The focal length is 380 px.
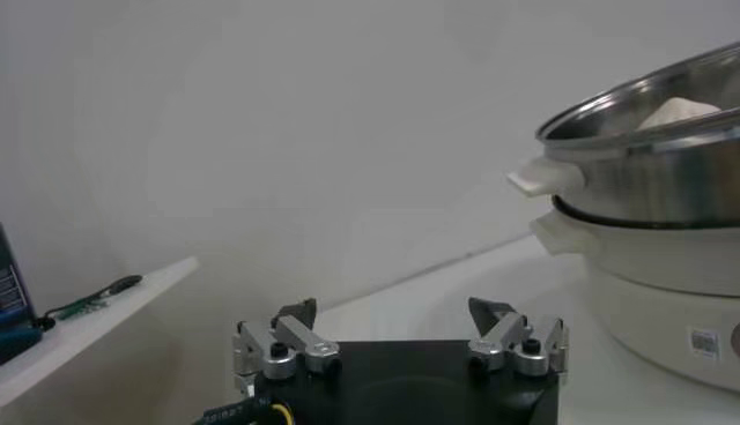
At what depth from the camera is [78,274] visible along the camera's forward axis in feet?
2.438

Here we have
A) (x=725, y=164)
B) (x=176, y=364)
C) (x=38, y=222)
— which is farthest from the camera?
(x=176, y=364)

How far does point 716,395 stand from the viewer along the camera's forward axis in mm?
289

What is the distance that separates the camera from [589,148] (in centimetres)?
28.6

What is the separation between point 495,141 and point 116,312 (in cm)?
63.3

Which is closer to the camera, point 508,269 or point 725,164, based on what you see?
point 725,164

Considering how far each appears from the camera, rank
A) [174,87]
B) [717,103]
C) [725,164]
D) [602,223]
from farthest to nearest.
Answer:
1. [174,87]
2. [717,103]
3. [602,223]
4. [725,164]

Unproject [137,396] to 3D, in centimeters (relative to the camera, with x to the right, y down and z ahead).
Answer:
(-51.5, 39.3, 83.4)

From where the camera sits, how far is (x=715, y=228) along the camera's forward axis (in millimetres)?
238

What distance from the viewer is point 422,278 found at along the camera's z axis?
0.709 m

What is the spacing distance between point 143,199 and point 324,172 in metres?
0.339

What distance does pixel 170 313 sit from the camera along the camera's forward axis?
77.0cm

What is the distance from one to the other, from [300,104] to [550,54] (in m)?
0.421

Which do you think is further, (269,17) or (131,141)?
(131,141)

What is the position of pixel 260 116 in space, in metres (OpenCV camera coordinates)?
(-0.188, -0.176, 0.654)

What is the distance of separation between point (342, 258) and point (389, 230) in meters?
0.104

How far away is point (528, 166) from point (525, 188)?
4.7cm

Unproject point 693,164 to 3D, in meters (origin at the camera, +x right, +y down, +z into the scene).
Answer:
(0.200, -0.034, 0.234)

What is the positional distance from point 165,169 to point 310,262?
31.0 centimetres

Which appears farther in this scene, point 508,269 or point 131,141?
point 131,141

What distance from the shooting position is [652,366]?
33.3cm

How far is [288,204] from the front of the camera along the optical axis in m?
0.699

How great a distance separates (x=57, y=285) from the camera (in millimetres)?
750
